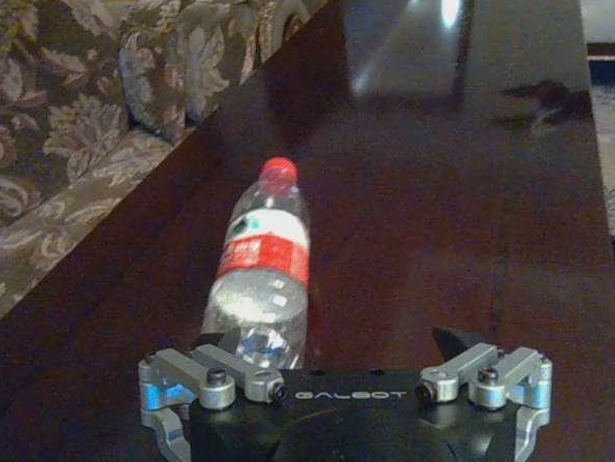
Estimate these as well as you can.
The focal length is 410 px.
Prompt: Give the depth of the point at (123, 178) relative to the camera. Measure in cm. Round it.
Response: The camera is 121cm from the point at (123, 178).

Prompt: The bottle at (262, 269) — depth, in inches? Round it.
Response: Roughly 10in from the viewpoint.

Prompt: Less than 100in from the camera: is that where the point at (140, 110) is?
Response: Yes

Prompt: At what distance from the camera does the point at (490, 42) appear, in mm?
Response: The camera is 603mm from the point at (490, 42).

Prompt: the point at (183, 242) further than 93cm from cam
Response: No

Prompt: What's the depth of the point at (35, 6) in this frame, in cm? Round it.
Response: I'd say 119cm.

